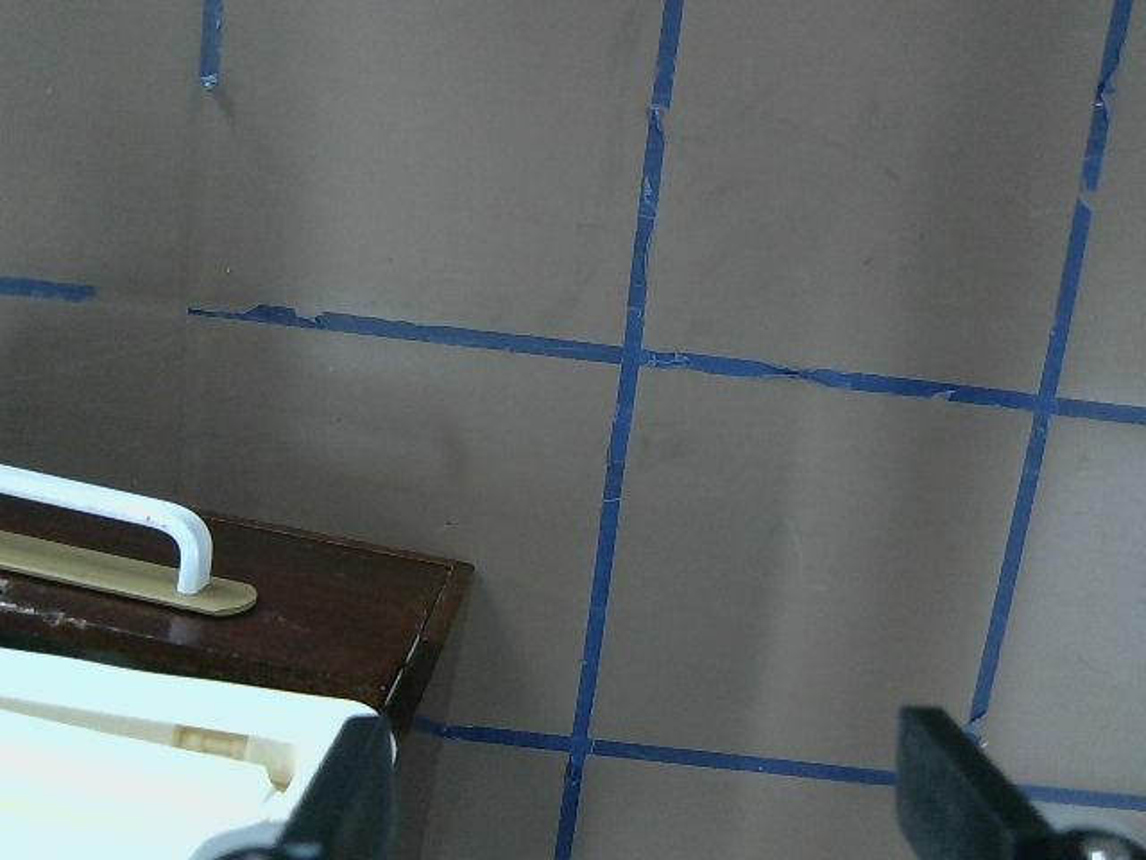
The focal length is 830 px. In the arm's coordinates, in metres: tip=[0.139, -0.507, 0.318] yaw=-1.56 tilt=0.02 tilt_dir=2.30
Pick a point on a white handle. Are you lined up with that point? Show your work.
White handle: pixel (120, 506)
Going straight down, the gripper lands at: (605, 473)
Error right in the image ≈ -0.187 m
Error up in the image ≈ 0.017 m (as if seen from straight overhead; perspective puts the point's pixel below the landing spot)
Image right, in the arm's axes = (cos(yaw), sin(yaw)) = (cos(-1.56), sin(-1.56)) = (0.011, -1.000)
Image up, in the arm's axes = (-sin(yaw), cos(yaw)) = (1.000, 0.011)
Move = error right × image right + error up × image up = -0.187 × (0.011, -1.000) + 0.017 × (1.000, 0.011) = (0.015, 0.187) m
Target = tip + move = (0.139, -0.507) + (0.015, 0.187) = (0.154, -0.320) m
Distance to move = √(0.015² + 0.187²) = 0.188 m
Lined up (within 0.02 m)? 0.188 ≥ 0.02, so no
